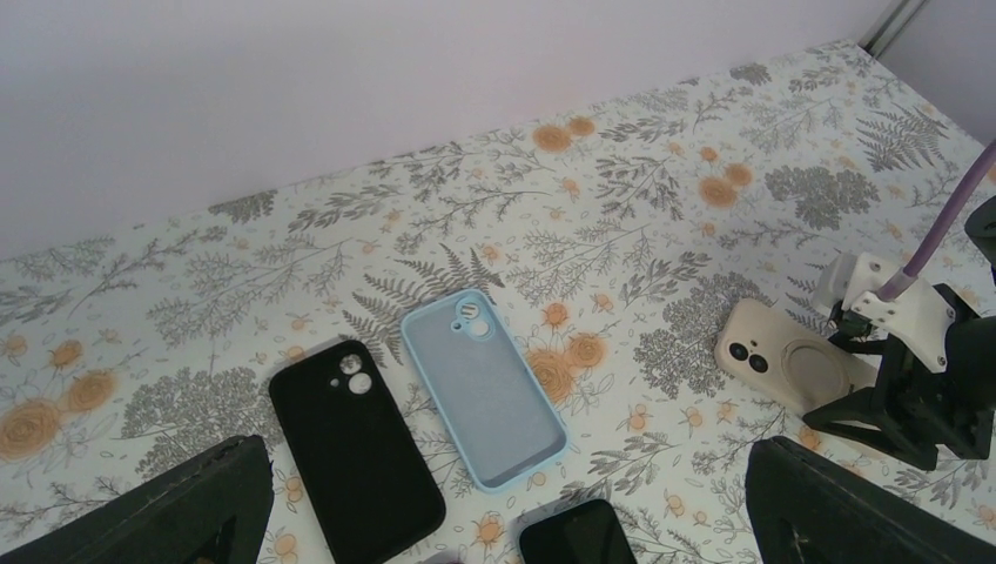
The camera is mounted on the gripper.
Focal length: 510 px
the black case @ column 375, row 496 fingertip range ... 279 mm
forward distance from the fingertips along the gripper's axis to the light blue case @ column 503, row 422 ... 227 mm
hand lateral shift for the light blue case @ column 503, row 422 ... left by 3 mm
